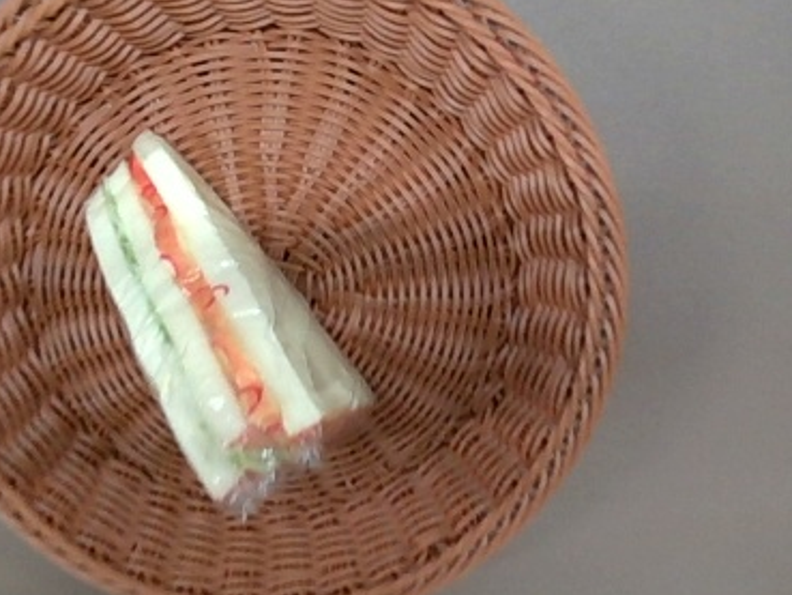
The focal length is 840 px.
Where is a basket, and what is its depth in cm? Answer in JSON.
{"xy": [396, 136], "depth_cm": 35.4}
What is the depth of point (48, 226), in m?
0.36
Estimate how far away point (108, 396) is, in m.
0.39
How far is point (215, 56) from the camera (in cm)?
34.4
